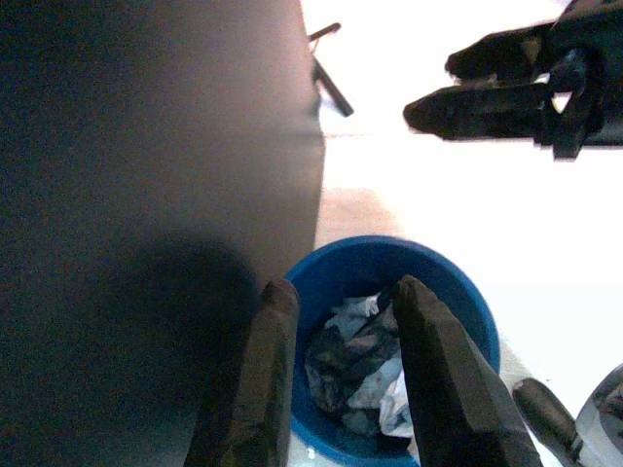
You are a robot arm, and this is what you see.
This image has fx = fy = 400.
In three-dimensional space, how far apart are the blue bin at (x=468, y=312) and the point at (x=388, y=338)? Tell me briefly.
It comes to 11 centimetres.
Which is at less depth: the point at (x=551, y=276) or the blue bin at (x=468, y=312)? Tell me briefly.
The blue bin at (x=468, y=312) sits closer.
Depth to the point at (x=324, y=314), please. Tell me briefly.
62 centimetres.
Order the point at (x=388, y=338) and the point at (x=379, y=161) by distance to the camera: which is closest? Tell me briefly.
Should be the point at (x=388, y=338).
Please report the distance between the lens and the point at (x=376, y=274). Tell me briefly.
Roughly 59 centimetres.
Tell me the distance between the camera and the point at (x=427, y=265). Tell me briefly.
About 52 centimetres.
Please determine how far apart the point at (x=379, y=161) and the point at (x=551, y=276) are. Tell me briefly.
Just about 40 centimetres.
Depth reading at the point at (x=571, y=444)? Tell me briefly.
55 centimetres from the camera.
